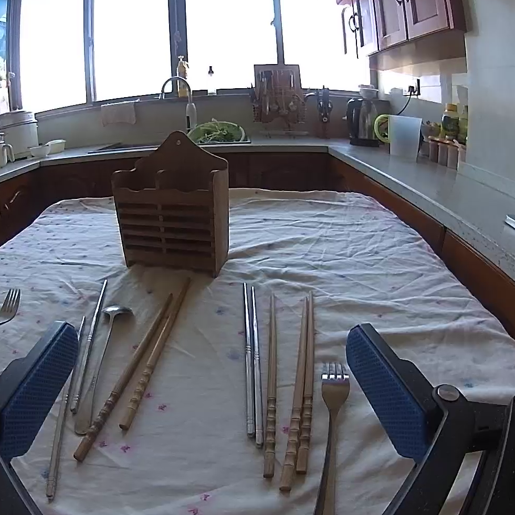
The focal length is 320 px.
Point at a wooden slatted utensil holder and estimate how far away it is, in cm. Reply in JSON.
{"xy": [172, 200], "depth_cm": 41.0}
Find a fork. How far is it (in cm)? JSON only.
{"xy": [6, 314], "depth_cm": 34.1}
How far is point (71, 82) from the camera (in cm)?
205.4
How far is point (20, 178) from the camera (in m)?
1.362
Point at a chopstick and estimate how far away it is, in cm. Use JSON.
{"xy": [108, 407], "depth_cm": 22.2}
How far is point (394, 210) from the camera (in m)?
0.713
